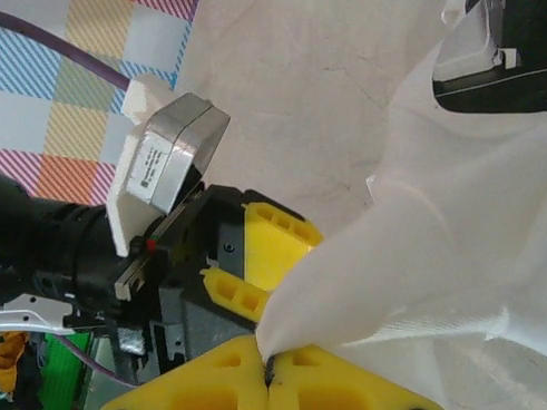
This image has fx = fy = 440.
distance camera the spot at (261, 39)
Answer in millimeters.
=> 478 millimeters.
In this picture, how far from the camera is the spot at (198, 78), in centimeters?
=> 60.4 centimeters.
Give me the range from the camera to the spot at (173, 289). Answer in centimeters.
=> 17.7 centimeters.
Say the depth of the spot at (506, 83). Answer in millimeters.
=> 216 millimeters.
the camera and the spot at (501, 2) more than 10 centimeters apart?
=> Yes.
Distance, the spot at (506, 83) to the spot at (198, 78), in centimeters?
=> 46.0 centimeters.
